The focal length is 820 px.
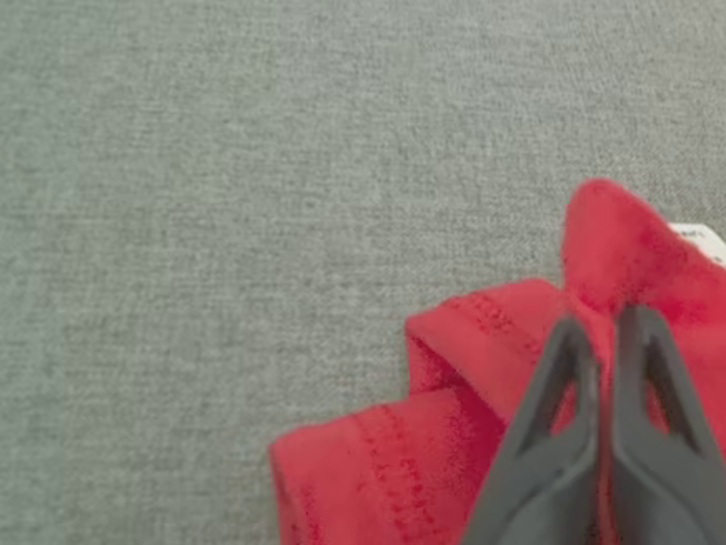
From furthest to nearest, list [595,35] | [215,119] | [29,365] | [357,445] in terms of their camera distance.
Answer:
1. [595,35]
2. [215,119]
3. [29,365]
4. [357,445]

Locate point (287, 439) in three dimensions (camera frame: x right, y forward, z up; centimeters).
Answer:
(-1.0, 12.8, -2.4)

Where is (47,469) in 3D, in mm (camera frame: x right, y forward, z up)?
(-45, 137, -29)

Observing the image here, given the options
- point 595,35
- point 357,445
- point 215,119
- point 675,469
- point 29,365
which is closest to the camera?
point 675,469

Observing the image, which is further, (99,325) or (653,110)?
(653,110)

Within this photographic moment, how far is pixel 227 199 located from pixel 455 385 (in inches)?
2.37

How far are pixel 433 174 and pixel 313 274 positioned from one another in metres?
0.034

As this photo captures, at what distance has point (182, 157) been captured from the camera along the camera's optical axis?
0.173 metres

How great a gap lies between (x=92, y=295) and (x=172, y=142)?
37 mm

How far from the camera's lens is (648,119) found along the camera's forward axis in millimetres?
183

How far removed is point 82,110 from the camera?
0.593 feet

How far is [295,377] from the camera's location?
14.4 cm

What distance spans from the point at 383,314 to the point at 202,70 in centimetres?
7.3

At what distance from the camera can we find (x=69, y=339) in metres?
0.150

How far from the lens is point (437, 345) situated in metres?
0.138

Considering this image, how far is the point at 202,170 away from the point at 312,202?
0.072 ft

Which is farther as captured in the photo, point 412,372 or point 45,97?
point 45,97

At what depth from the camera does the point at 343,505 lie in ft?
0.395

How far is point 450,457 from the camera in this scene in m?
0.124

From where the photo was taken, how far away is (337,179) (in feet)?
0.556

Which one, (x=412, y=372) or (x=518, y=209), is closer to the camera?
(x=412, y=372)

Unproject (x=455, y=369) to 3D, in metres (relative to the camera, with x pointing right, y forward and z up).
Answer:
(0.015, 0.136, -0.016)
